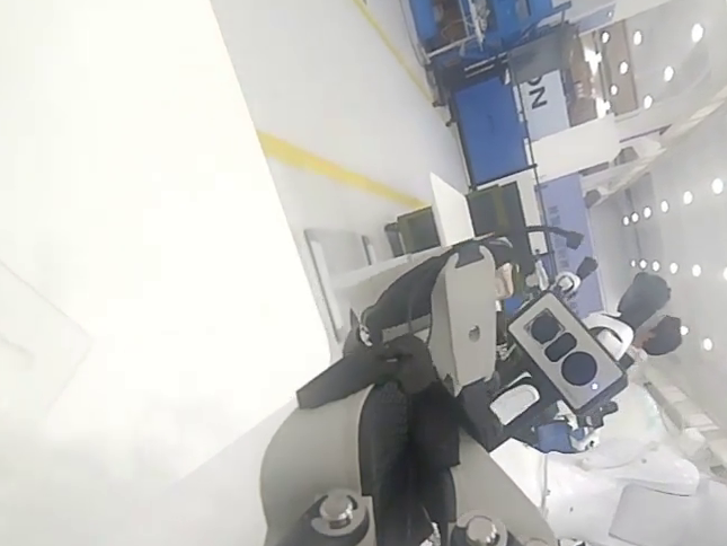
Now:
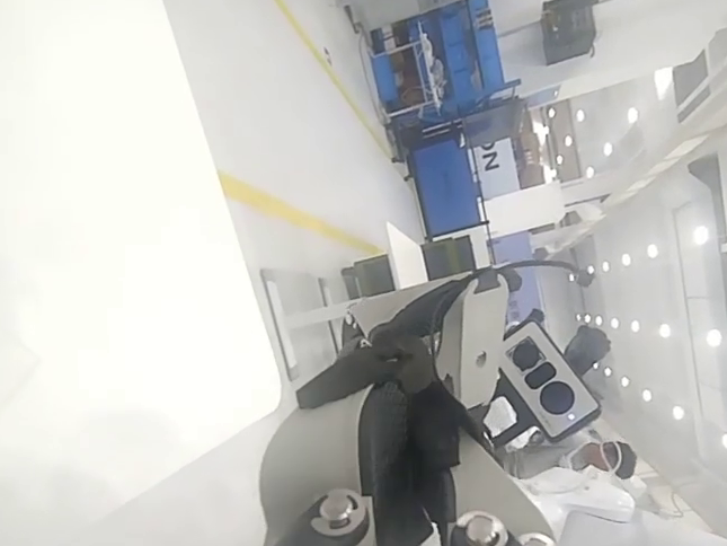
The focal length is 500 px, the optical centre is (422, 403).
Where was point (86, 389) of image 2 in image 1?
[141, 365]
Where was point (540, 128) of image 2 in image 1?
[592, 55]
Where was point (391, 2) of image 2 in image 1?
out of view
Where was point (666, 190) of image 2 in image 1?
out of view
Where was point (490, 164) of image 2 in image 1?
[538, 100]
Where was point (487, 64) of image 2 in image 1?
out of view
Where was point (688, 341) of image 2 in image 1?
out of view
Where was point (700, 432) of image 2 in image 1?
out of view
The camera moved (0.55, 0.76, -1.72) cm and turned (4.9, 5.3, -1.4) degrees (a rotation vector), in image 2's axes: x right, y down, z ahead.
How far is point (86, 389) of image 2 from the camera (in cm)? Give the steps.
In image 1: (141, 365)
Lens distortion: small
Corrected for the turn = (141, 365) rotated by (-4.9, -5.3, 1.4) degrees = (78, 399)
Parallax in y = 399 - 389 = 10 px
Pixels from centre = 399 - 403 = -4 px
Depth = (focal length × move down - pixels from centre × move ahead) / parallax = (500 × 0.76 - (-4) × (-1.72)) / 10 = (380 - 6.88) / 10 = 373.12 / 10 = 37.3 cm
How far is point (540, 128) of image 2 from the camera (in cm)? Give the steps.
In image 1: (592, 55)
Lens distortion: small
Corrected for the turn = (592, 55) rotated by (-4.9, -5.3, 1.4) degrees = (542, 126)
Parallax in x = 542 - 540 = 2 px, too small to triangulate
Depth by eye ≈ 631.8 cm
